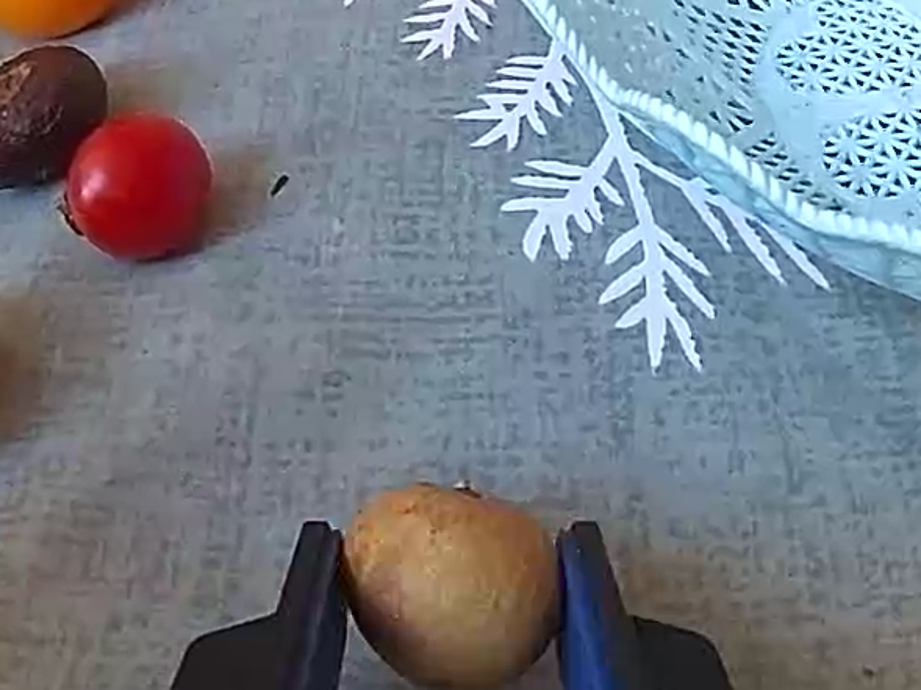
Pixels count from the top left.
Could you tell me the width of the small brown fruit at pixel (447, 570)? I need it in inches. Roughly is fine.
1 in
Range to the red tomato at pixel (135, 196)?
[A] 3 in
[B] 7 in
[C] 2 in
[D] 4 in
[B] 7 in
